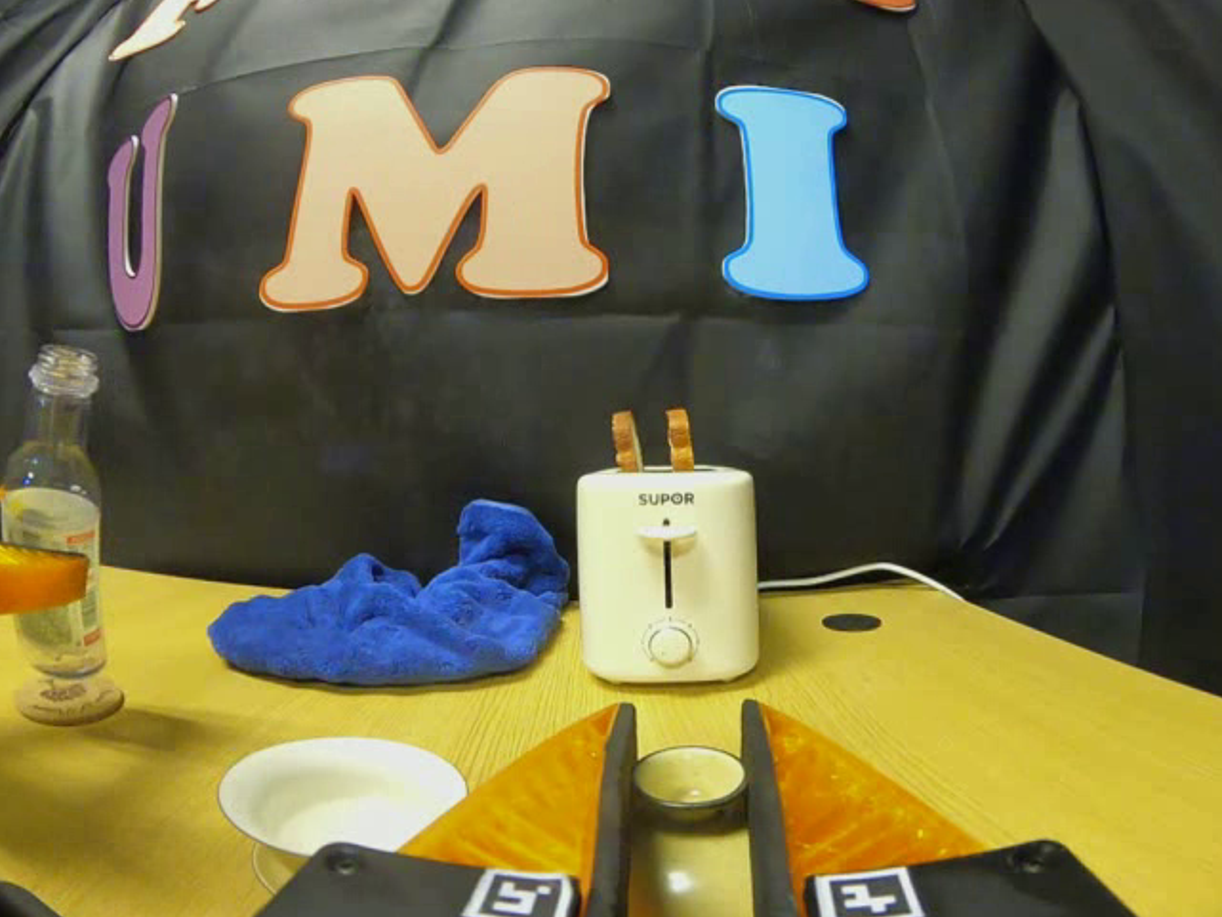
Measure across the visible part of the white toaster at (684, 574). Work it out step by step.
Physical size ≈ 12.7 cm
Endpoints: (579, 579), (756, 571)
Apparent size = √((756 − 579)² + (579 − 571)²) = 177 px
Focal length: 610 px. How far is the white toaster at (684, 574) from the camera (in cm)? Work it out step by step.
Depth = focal length × physical size / apparent size = 610 × 12.7 / 177 = 43.8 cm
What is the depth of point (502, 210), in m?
0.589
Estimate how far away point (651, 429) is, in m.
0.650
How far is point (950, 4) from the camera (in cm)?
68.2
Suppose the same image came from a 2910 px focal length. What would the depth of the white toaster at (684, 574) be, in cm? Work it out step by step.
Depth = focal length × physical size / apparent size = 2910 × 12.7 / 177 = 208.8 cm
